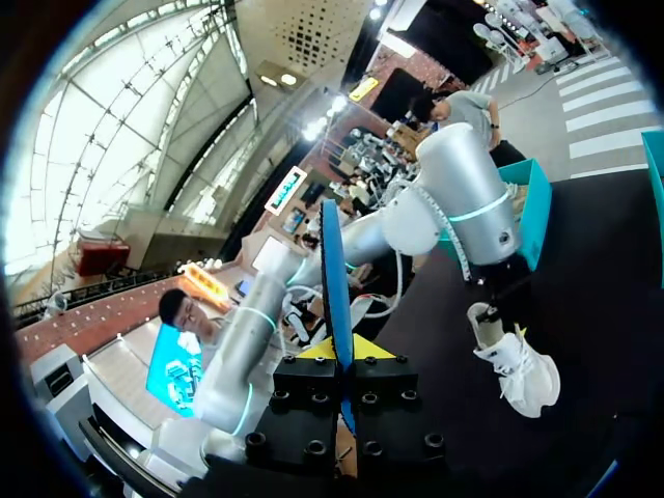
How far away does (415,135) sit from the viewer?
4.678 meters

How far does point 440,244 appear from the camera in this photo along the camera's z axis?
0.732 m

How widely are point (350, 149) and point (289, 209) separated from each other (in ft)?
8.589

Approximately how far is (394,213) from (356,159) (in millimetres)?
5174

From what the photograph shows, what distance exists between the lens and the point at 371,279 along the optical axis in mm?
1884

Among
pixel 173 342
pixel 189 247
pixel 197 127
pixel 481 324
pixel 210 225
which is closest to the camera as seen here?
pixel 481 324

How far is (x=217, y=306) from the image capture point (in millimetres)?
4180

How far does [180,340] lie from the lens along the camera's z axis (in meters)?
1.065

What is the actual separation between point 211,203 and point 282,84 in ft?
13.543

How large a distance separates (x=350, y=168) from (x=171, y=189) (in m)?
4.895

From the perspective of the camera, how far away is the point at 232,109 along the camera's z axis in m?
4.236

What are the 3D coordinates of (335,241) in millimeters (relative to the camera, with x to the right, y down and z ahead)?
(-5, -6, 101)

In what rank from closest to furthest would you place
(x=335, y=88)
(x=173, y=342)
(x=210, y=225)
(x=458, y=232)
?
(x=458, y=232), (x=173, y=342), (x=335, y=88), (x=210, y=225)

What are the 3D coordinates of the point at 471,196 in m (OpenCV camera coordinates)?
(0.150, -0.070, 0.225)

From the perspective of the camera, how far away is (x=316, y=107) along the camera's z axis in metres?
5.245

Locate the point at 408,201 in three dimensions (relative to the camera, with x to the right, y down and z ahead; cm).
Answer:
(8.6, -7.5, 29.0)

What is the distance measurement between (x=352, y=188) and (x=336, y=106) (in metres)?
2.735

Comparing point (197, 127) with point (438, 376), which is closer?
point (438, 376)

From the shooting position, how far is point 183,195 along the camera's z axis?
438.4 centimetres

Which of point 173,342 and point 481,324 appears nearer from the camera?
point 481,324

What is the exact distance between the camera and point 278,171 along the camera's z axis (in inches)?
249.75

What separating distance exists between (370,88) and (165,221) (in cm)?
657.4

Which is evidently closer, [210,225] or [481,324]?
[481,324]
